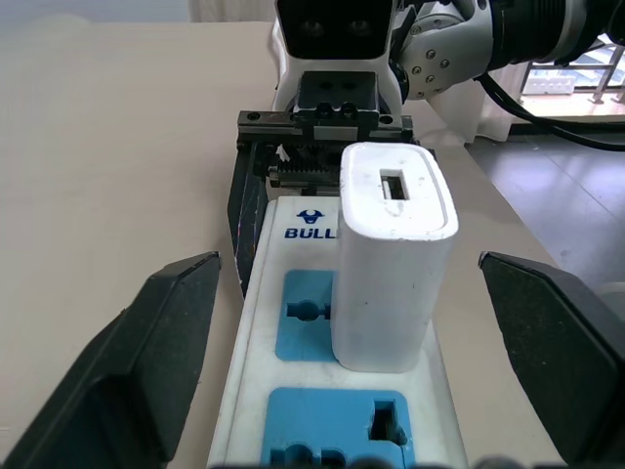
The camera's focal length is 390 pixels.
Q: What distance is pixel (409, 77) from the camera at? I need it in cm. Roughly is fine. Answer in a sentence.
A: The camera is separated from pixel (409, 77) by 24 cm.
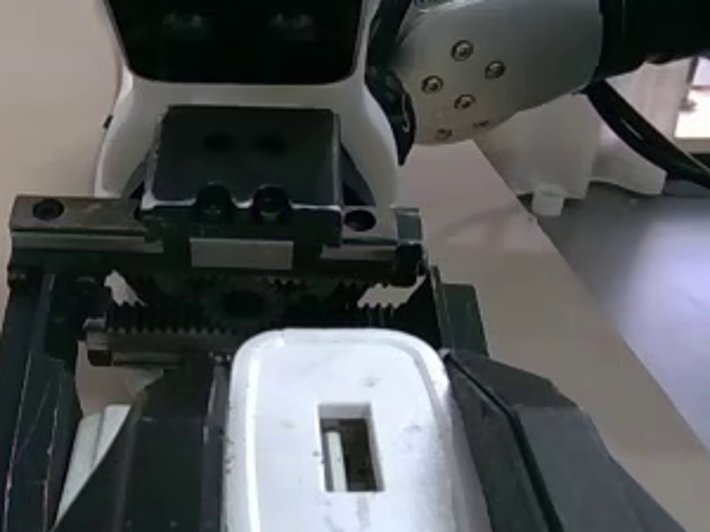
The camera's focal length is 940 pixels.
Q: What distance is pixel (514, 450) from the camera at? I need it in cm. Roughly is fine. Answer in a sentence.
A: The camera is separated from pixel (514, 450) by 8 cm.
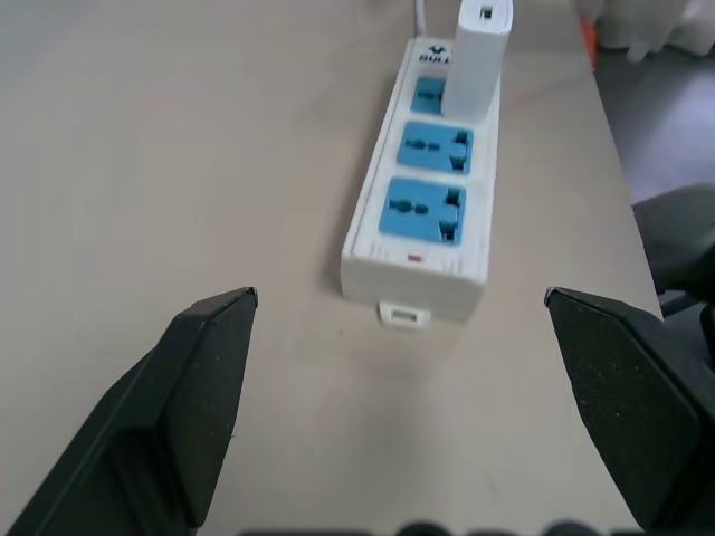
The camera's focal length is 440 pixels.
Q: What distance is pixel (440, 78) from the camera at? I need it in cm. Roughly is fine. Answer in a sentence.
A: The camera is separated from pixel (440, 78) by 24 cm.
